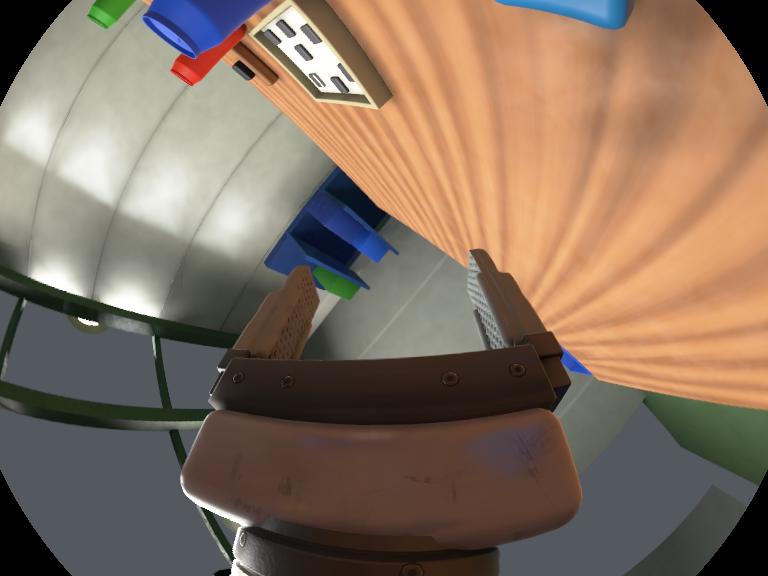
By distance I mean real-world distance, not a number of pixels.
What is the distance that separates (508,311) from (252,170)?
373.9 centimetres

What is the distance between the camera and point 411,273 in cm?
432.5

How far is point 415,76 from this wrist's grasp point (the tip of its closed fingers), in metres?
0.18

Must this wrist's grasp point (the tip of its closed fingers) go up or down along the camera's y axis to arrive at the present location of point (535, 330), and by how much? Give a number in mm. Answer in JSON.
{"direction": "down", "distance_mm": 22}

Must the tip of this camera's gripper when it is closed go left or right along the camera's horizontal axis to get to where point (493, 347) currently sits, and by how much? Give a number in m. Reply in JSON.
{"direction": "right", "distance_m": 0.044}

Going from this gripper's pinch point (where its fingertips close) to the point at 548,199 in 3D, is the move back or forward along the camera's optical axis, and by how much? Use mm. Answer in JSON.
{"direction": "forward", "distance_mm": 47}

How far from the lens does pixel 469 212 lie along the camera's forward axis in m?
0.40

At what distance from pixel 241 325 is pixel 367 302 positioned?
8.299ft

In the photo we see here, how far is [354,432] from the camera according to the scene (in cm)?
4.9

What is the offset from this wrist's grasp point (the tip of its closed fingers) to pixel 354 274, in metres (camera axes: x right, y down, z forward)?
(-0.463, -0.204, 3.815)

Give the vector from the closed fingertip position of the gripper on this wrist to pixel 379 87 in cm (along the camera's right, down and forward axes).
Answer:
(-0.8, -20.2, 5.6)

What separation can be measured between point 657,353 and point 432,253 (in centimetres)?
413.0

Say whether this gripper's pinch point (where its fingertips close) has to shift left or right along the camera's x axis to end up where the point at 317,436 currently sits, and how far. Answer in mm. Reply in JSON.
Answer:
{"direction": "left", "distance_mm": 18}

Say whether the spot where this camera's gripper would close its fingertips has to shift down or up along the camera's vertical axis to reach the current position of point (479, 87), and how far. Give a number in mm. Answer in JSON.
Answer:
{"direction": "up", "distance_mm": 142}

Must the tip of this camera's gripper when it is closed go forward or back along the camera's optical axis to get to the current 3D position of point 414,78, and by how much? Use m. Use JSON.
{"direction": "forward", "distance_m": 0.023}

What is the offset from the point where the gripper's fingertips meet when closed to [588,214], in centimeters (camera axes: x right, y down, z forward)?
(17.4, -5.7, 1.2)

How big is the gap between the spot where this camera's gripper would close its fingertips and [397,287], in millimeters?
4231

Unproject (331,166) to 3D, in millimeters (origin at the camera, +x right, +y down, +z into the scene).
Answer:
(-836, -1936, 3709)

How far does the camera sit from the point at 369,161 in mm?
540

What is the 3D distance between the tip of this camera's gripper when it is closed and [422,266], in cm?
417.6
